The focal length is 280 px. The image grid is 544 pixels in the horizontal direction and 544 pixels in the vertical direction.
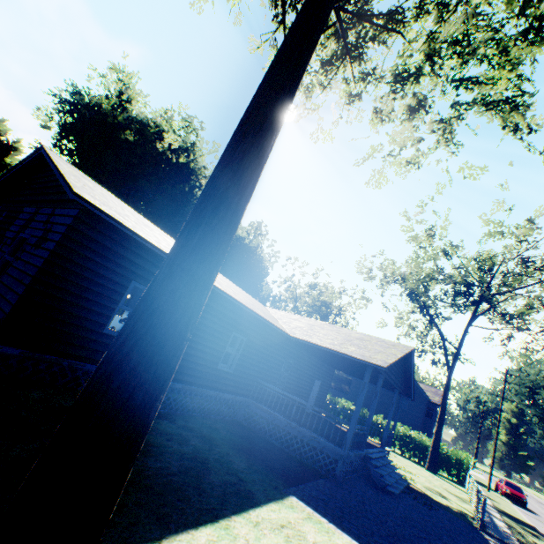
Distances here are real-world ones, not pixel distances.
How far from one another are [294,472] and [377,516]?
2.78m

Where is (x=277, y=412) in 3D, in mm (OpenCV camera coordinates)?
(253, 6812, 13599)

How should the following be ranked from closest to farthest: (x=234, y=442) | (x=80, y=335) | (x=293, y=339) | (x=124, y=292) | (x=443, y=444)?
(x=80, y=335) < (x=124, y=292) < (x=234, y=442) < (x=293, y=339) < (x=443, y=444)

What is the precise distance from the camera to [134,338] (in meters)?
2.73

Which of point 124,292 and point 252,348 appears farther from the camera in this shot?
point 252,348

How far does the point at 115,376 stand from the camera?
102 inches

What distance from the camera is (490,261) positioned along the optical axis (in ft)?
73.2

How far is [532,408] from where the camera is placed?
73.4 meters

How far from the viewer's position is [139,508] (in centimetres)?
458

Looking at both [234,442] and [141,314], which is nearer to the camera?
[141,314]

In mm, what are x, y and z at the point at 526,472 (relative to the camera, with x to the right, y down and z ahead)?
(69972, 55016, 77052)

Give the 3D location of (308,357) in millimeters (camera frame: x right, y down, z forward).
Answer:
(2298, 5456, 17903)

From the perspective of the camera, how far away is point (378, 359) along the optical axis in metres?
11.6

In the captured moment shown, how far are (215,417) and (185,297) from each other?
10.8 m

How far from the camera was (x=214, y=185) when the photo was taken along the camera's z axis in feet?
11.2

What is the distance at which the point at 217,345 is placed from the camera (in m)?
11.3

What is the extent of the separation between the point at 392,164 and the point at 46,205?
1333 centimetres

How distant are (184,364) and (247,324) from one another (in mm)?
3366

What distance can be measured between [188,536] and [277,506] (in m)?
2.95

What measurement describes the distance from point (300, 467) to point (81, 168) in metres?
34.2

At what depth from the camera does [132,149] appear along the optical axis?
34230mm

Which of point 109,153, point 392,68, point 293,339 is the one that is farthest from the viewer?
point 109,153
